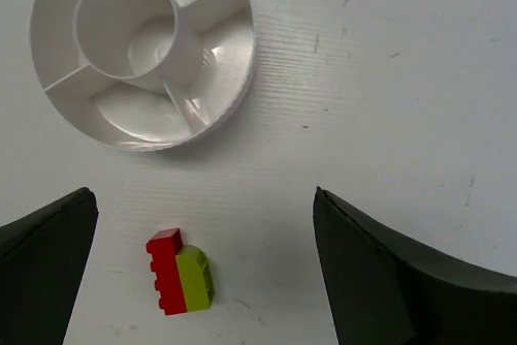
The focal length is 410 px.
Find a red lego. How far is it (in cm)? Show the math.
Location: (164, 245)
Edges: (163, 230), (168, 314)
Apparent size = sqrt((168 - 163)**2 + (314 - 230)**2) = 84 px
True size ~ 6.8 cm
Distance from the camera = focal length * true size / apparent size = 410 * 6.8 / 84 = 33.2 cm
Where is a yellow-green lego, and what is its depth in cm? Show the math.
Location: (194, 272)
Edges: (189, 245), (202, 309)
Apparent size = sqrt((202 - 189)**2 + (309 - 245)**2) = 65 px
True size ~ 5.2 cm
Distance from the camera = focal length * true size / apparent size = 410 * 5.2 / 65 = 32.8 cm
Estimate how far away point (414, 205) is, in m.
0.333
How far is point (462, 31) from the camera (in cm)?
32.2
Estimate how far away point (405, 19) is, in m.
0.326
